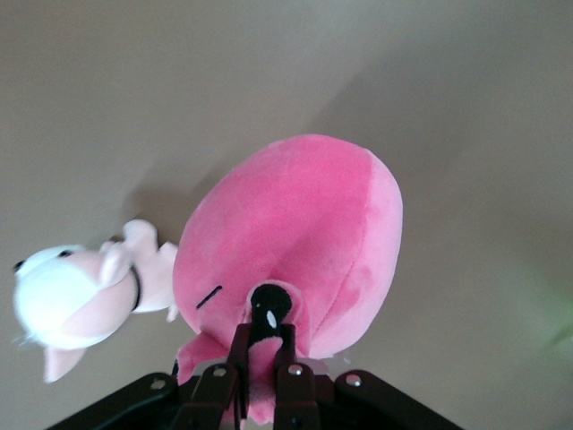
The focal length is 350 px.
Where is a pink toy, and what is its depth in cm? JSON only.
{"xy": [303, 219], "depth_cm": 19.2}
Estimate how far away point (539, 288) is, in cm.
48.6
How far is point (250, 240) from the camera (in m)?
0.193
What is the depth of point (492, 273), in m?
0.481
